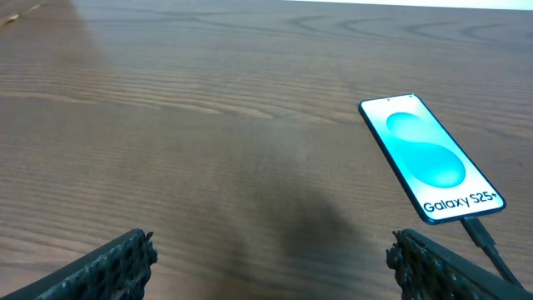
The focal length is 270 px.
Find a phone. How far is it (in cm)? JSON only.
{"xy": [452, 194], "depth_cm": 23.6}
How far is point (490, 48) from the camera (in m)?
0.409
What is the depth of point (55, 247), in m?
0.219
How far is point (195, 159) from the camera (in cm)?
27.6
